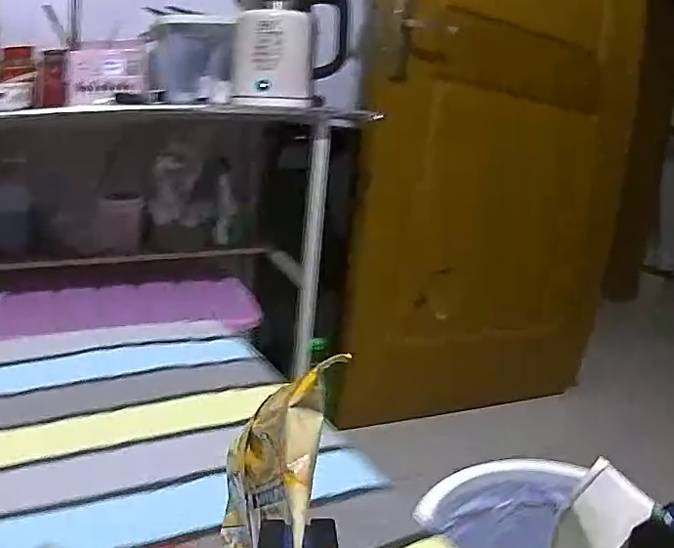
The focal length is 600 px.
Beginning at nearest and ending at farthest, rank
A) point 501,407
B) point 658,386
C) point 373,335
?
point 373,335 → point 501,407 → point 658,386

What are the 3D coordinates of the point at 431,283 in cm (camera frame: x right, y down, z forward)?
(21.5, 2.0, 136.7)

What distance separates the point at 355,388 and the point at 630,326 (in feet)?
5.611

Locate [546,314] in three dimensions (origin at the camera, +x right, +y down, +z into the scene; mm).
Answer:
(575, 96, 1579)

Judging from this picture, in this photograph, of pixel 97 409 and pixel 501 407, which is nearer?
pixel 97 409

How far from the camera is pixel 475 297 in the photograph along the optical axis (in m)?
1.442

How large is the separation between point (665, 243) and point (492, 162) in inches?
88.66

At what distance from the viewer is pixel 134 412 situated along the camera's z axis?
1.396 ft

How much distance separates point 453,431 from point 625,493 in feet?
4.293

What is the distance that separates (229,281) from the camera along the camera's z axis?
4.332ft

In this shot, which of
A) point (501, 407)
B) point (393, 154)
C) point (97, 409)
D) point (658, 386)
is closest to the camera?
point (97, 409)

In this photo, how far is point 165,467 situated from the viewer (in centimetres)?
36.7

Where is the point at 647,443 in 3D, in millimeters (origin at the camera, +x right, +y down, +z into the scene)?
(892, 446, 1500)

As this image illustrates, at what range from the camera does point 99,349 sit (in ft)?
1.693

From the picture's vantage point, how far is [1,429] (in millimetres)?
378

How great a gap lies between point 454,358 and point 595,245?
1.786 feet

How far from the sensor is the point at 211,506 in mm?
337

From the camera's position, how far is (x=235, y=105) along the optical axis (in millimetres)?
995

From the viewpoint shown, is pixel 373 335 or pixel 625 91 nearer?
pixel 373 335

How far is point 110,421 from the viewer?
0.409 meters

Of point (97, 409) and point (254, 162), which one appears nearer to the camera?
point (97, 409)

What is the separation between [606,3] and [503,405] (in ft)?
3.757

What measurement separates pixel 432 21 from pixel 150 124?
0.684 metres
